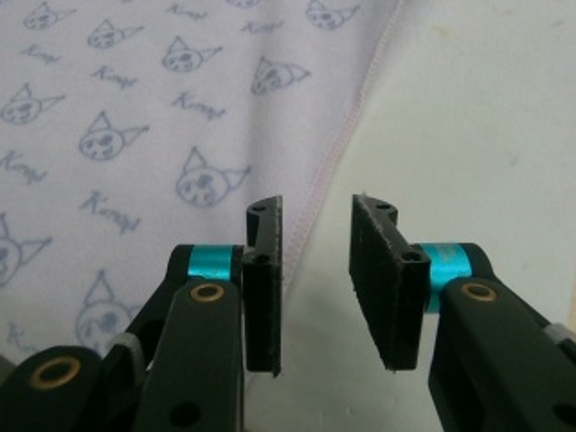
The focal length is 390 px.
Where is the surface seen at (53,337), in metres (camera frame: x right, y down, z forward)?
(-0.078, 0.041, 0.127)

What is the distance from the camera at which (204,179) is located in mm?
155

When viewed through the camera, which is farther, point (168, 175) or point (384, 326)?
point (168, 175)

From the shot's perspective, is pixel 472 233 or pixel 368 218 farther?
pixel 472 233

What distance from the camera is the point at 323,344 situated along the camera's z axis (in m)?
0.118

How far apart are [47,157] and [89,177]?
26 millimetres

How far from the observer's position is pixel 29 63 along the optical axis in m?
0.206

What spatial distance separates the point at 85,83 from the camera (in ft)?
0.632

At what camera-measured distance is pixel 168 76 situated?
0.191 metres

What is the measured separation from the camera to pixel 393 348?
80 millimetres

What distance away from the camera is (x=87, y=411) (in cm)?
4.8

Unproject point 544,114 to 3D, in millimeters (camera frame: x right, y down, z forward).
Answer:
(105, -42, 162)

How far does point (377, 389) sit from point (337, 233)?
0.052m

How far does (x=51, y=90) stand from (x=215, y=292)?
0.178m

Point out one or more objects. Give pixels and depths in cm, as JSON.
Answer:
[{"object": "cloth", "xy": [74, 116], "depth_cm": 18.1}, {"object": "mat", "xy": [481, 116], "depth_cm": 16.3}]

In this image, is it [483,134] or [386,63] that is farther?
[386,63]

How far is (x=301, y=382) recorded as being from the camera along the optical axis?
113mm
